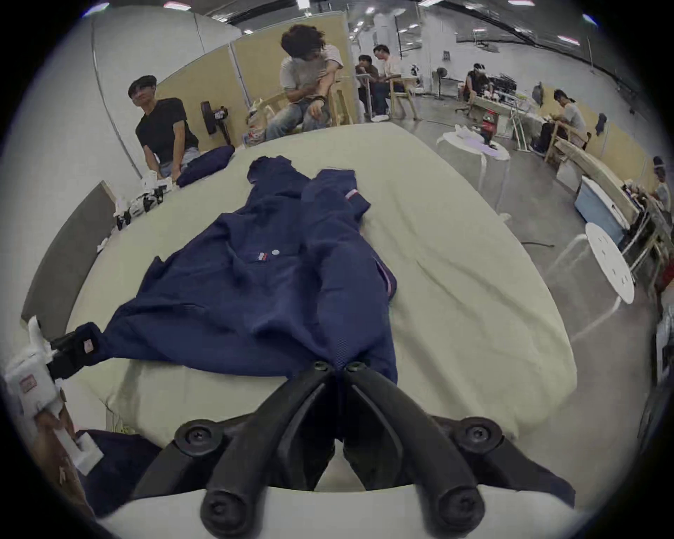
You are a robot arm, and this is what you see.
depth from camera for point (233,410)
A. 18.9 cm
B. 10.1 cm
A
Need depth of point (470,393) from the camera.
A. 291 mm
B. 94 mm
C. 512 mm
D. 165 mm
D
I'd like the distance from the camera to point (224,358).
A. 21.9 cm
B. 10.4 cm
A
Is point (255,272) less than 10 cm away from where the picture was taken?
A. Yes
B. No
B
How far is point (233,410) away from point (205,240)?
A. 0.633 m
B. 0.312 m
B
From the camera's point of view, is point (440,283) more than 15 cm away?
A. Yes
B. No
A
